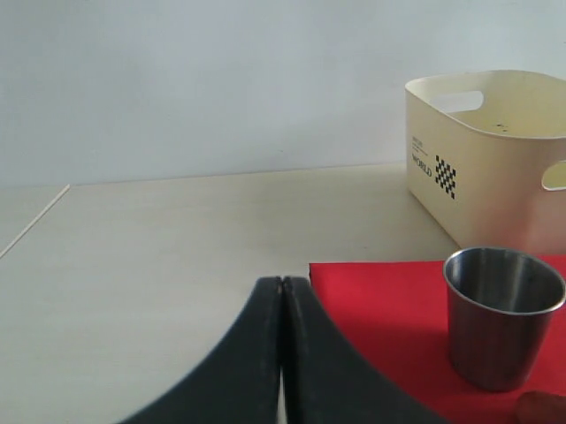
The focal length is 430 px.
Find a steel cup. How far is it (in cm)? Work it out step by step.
Location: (503, 313)
Edges: (504, 248), (504, 391)
Span in the image = 391 - 248 = 143 px
Real span ~ 9.9 cm
Distance = focal length * real span / span in the image = 430 * 9.9 / 143 = 29.8 cm
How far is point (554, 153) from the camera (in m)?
0.35
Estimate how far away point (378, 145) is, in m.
0.67
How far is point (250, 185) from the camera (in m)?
0.65
